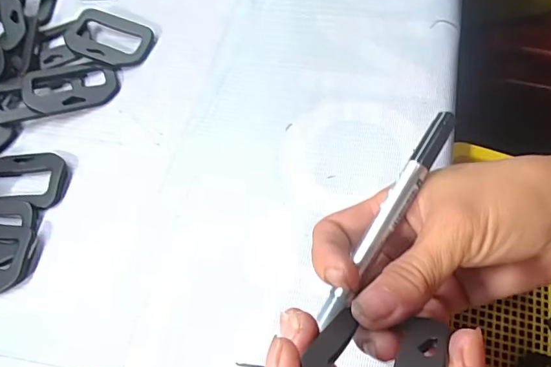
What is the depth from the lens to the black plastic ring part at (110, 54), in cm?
33.2
